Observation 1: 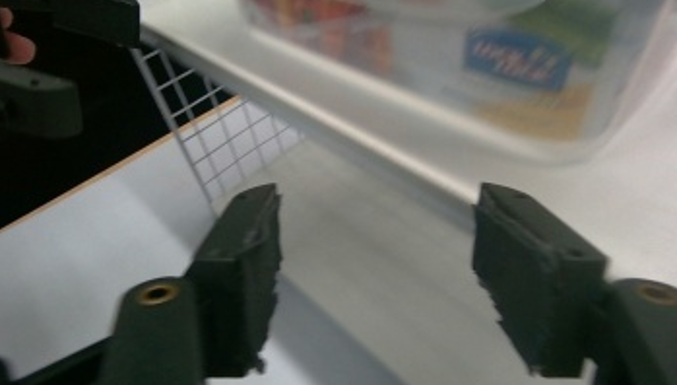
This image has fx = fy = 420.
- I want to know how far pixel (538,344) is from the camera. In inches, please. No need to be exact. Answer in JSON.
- {"answer_in": 3}
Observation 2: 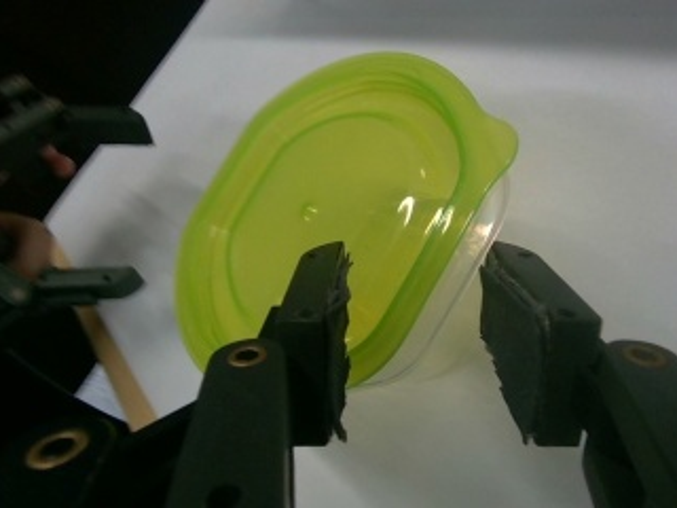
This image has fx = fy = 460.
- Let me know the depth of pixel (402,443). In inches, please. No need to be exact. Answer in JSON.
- {"answer_in": 6}
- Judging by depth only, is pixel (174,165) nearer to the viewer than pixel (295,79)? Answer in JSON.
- {"answer": false}
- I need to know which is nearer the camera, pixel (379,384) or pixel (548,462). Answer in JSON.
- {"answer": "pixel (548,462)"}
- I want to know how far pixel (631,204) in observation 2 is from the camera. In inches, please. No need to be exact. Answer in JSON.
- {"answer_in": 5}
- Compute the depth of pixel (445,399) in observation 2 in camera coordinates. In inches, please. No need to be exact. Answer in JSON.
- {"answer_in": 6}
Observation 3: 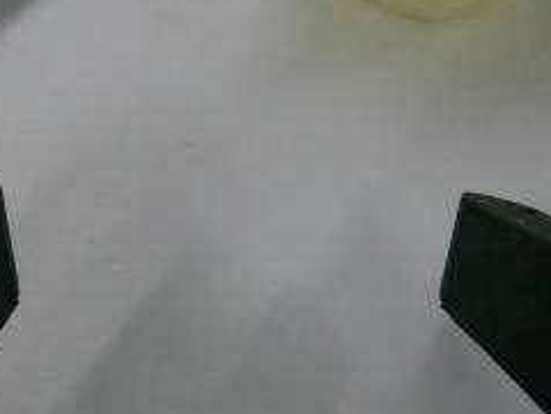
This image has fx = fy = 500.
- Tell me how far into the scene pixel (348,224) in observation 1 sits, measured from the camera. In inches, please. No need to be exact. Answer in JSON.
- {"answer_in": 14}
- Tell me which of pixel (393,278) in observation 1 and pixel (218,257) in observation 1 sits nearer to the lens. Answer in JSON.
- {"answer": "pixel (218,257) in observation 1"}
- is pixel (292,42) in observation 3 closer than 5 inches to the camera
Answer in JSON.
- {"answer": false}
